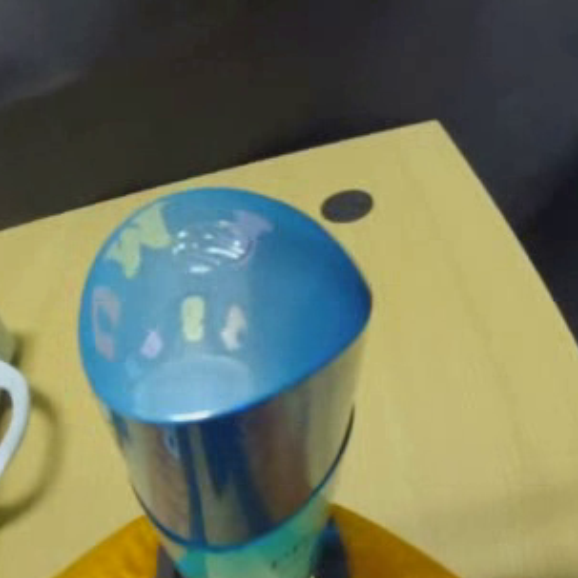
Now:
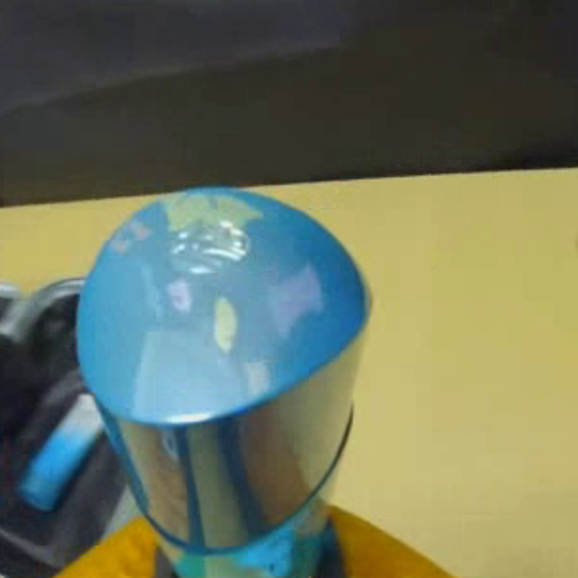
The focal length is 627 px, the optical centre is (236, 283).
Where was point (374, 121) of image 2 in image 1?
[138, 139]
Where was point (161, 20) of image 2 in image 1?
out of view
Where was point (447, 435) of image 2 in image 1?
hidden
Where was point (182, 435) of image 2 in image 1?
on the gripper
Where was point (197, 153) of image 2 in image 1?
out of view
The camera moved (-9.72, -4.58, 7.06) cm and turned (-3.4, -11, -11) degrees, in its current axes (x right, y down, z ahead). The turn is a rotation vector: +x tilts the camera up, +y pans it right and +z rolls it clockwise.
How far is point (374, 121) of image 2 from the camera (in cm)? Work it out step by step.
In image 1: (138, 139)
Lens distortion: too large to triangulate
Estimated depth ≈ 72.6 cm
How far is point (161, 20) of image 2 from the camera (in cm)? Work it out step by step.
In image 1: out of view, so can't triangulate
Estimated depth ≈ 69.2 cm
